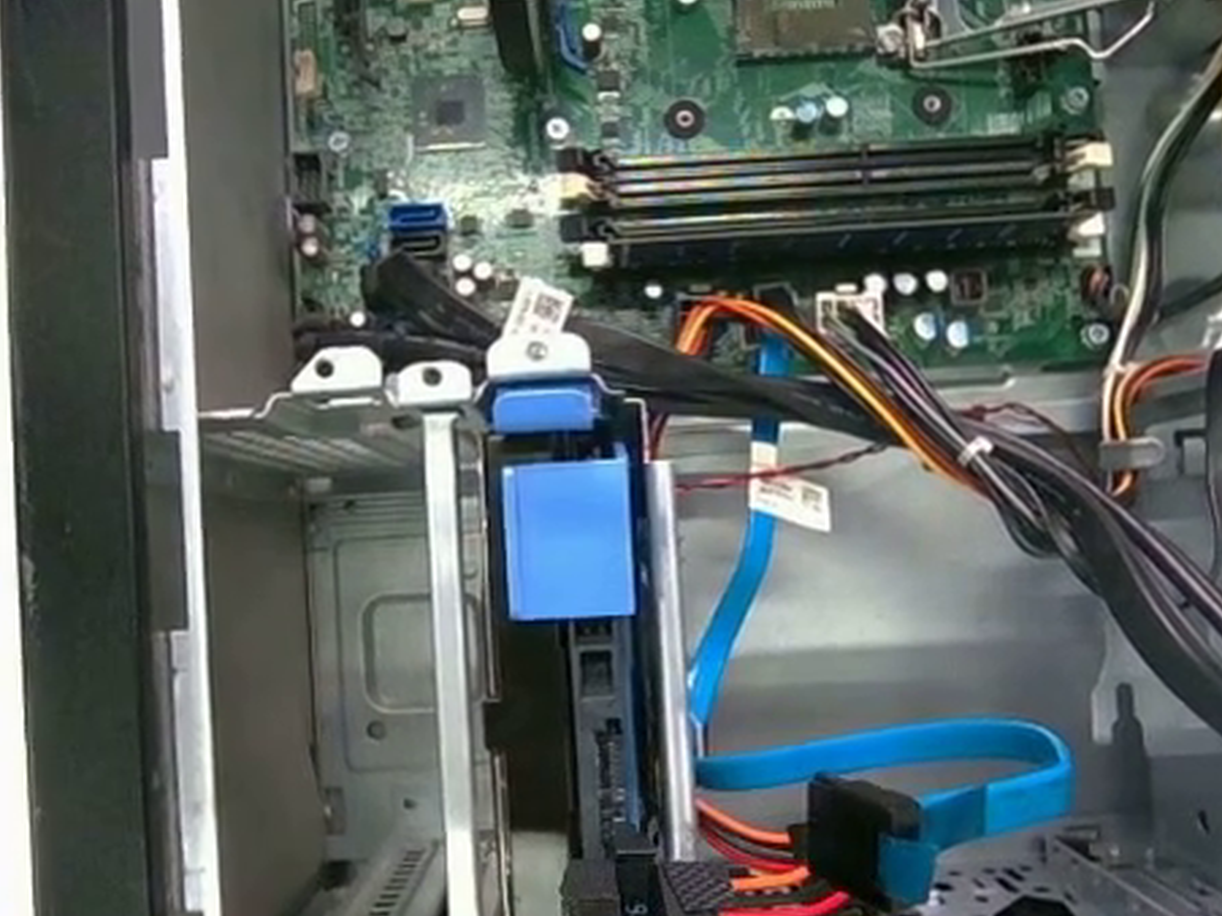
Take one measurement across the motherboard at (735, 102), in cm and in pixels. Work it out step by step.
Physical span: about 24.5 cm
Edges: (293, 102), (1096, 102)
Span in the image = 1096 - 293 = 803 px
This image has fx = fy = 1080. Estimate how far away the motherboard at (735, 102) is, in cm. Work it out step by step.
Depth = focal length * physical span / span in the image = 1080 * 24.5 / 803 = 33.0 cm
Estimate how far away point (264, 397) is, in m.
0.280
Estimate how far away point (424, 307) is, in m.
0.270
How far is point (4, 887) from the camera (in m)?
0.341
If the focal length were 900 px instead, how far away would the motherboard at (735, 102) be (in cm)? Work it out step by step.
Depth = focal length * physical span / span in the image = 900 * 24.5 / 803 = 27.5 cm
